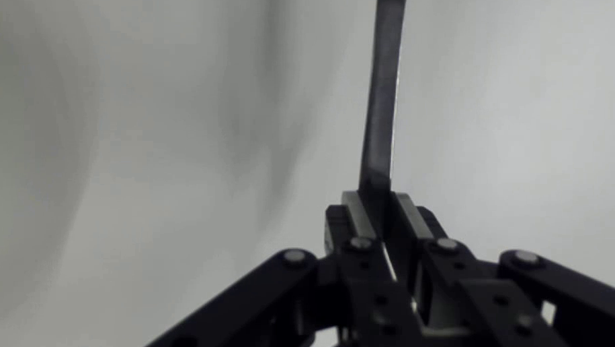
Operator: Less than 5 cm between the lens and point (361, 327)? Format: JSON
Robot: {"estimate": false}
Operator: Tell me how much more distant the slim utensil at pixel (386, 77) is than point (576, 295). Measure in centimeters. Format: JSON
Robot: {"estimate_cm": 5.2}
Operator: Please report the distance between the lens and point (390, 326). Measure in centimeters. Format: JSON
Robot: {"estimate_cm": 8.8}
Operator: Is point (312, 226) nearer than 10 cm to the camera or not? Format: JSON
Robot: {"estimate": false}
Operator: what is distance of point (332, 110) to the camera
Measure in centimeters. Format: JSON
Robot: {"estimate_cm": 20.4}
